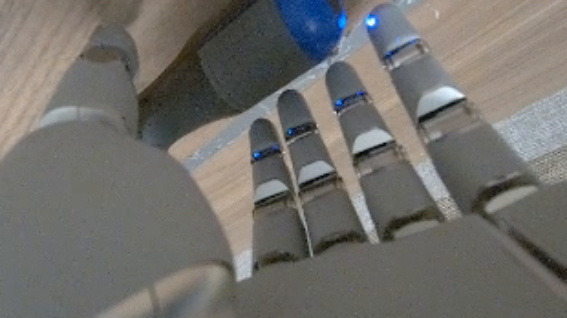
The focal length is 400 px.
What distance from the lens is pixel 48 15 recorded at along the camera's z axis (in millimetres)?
131

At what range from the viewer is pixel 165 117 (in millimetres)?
167

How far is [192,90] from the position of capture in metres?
0.158

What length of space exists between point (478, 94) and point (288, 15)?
239 millimetres

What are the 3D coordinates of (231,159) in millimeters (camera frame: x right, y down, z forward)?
(-39, 1, 286)

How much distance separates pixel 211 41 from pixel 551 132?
0.343 metres

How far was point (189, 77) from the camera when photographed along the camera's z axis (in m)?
0.158

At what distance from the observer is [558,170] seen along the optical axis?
1.246ft

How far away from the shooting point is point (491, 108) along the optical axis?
1.214ft

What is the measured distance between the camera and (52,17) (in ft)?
0.434

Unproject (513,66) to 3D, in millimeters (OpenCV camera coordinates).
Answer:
(154, -59, 307)

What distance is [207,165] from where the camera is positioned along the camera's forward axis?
28.1cm

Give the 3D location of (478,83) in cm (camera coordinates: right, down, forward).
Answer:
(13.4, -5.0, 31.3)

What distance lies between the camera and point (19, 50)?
0.454 ft
